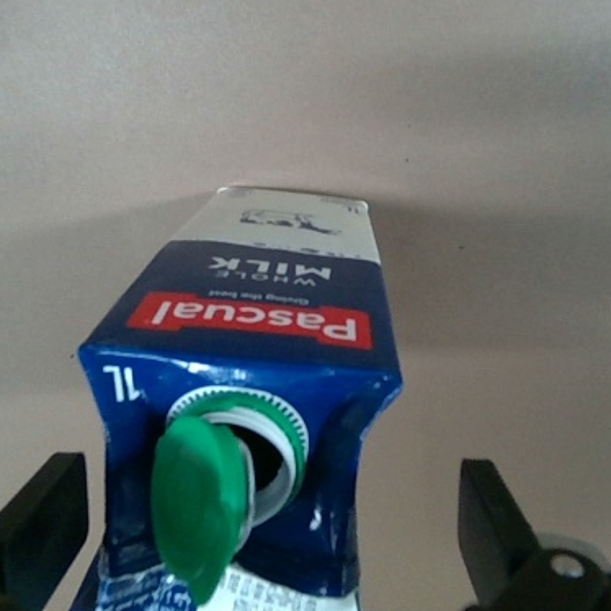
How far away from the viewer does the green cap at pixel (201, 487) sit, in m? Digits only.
0.123
